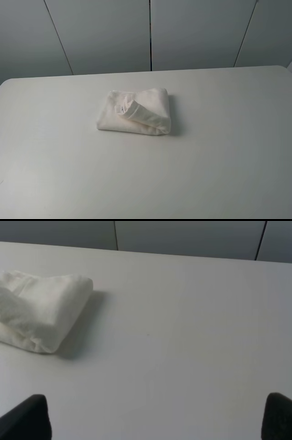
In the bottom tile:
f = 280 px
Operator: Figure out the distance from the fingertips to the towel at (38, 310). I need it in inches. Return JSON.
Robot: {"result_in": 15.6}
